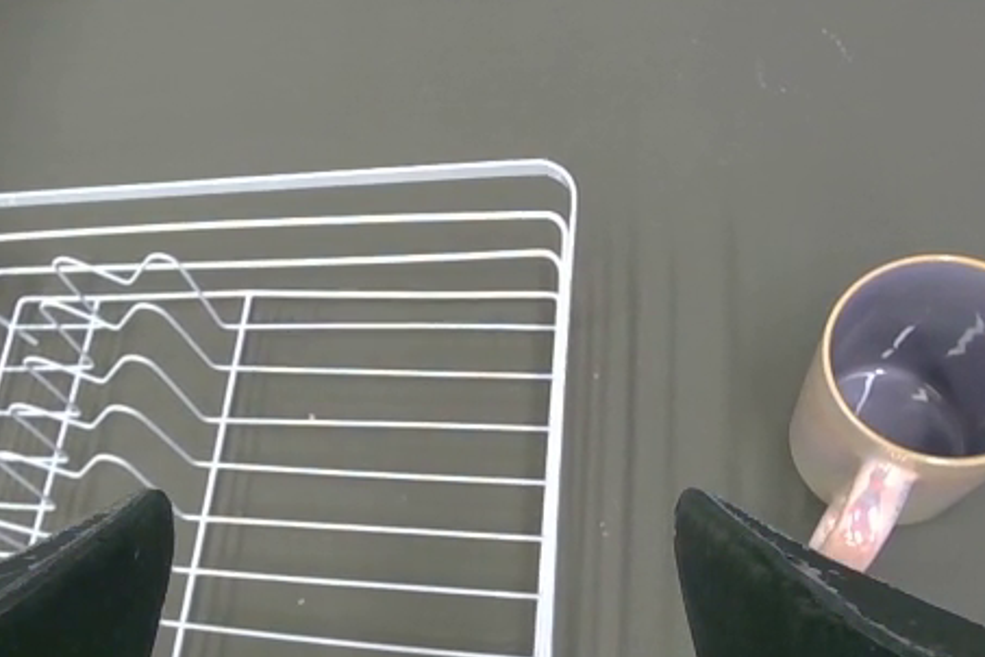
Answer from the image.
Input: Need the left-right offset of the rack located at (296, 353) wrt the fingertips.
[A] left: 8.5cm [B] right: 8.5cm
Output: [A]
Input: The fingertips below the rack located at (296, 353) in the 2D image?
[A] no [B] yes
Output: [B]
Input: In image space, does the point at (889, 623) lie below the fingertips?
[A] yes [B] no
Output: [A]
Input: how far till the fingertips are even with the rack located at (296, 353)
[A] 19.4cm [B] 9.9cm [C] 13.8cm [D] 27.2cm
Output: [D]
